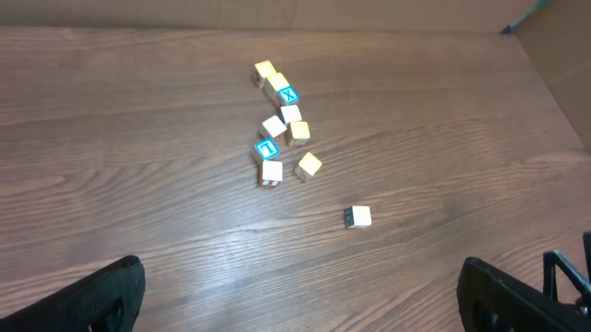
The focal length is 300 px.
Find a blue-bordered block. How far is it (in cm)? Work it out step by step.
Location: (265, 151)
Opposite edges: (253, 156), (276, 145)
Apparent size = √((276 − 253)² + (156 − 145)²) = 25 px
Real size ≈ 4.1 cm
Distance = focal length × real size ÷ apparent size = 300 × 4.1 ÷ 25 = 49.2 cm
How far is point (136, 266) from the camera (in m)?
0.085
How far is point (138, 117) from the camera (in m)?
0.455
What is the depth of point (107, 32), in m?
0.491
